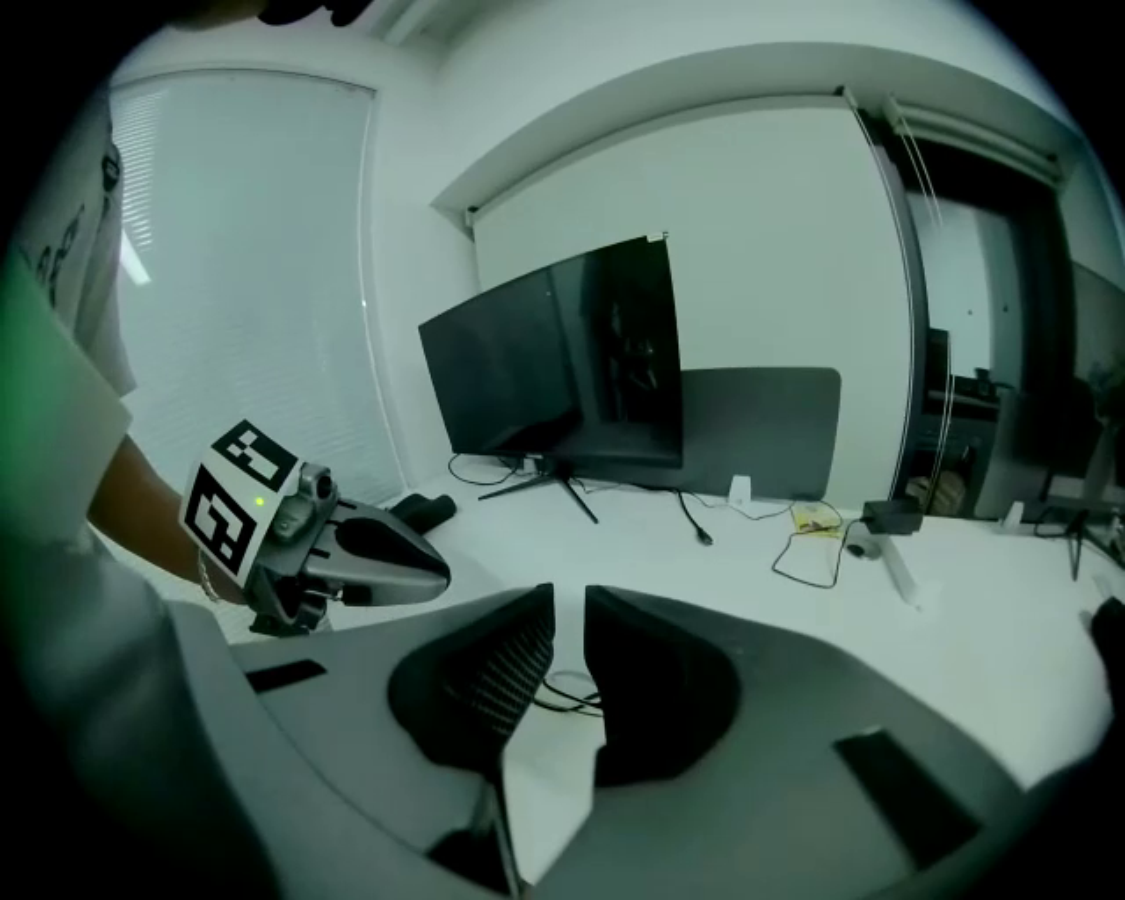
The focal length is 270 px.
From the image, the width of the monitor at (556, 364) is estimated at 14 in.
